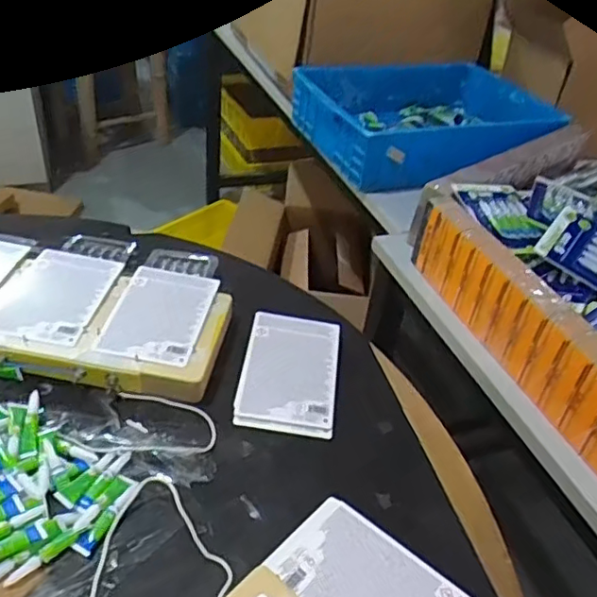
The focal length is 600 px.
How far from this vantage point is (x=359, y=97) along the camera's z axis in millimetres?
1410

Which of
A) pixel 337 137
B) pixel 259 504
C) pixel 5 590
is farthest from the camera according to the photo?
pixel 337 137

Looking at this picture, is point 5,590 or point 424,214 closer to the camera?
point 5,590

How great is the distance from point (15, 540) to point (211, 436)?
214 millimetres

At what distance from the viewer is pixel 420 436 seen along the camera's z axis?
711 mm

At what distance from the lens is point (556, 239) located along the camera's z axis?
868 millimetres

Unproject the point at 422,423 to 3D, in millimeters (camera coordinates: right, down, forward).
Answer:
(149, 150, 716)

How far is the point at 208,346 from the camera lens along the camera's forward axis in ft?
2.383

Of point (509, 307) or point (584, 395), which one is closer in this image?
point (584, 395)

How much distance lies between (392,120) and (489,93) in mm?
243

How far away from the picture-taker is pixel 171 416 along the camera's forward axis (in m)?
0.687

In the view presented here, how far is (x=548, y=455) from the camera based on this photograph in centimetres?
70.1

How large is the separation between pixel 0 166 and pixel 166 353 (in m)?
2.085

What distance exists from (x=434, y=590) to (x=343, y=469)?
15.7 centimetres

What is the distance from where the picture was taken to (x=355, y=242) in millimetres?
1718

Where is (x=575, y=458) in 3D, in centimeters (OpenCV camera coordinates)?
(32.2, 18.6, 69.4)

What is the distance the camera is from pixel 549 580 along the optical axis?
1.486 meters

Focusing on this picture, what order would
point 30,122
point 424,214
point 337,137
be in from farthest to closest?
point 30,122 → point 337,137 → point 424,214

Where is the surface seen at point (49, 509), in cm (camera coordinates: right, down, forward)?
(-23.5, 19.9, 56.4)

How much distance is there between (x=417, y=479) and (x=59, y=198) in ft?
6.824

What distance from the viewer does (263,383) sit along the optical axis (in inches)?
28.96

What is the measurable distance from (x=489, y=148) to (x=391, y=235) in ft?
1.140

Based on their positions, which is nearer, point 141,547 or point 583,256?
point 141,547
